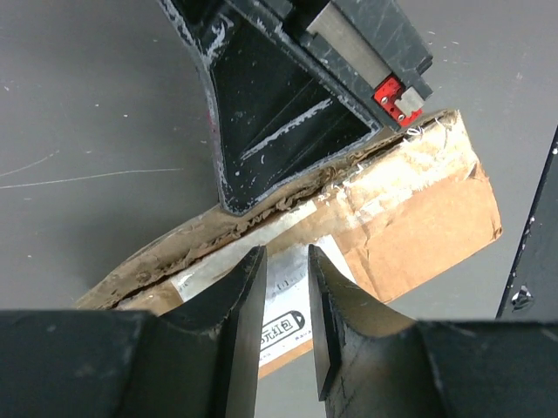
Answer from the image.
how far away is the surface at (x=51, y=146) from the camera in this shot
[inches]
8 inches
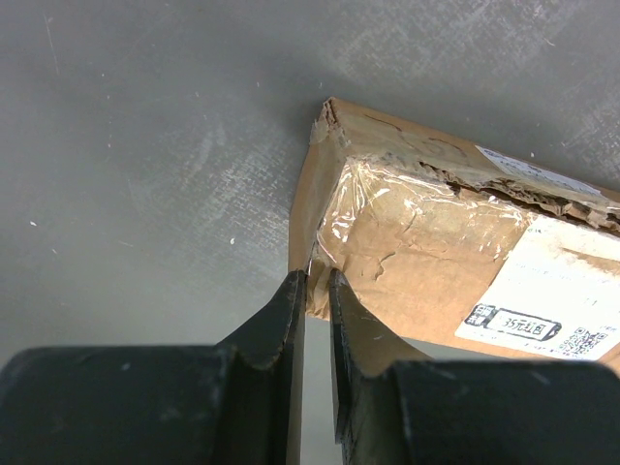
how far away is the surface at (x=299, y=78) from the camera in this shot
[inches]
7 inches
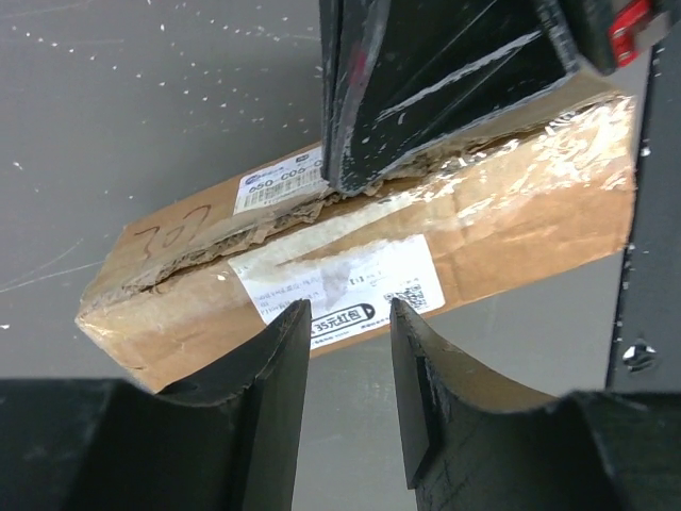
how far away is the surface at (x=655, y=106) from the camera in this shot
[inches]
9 inches
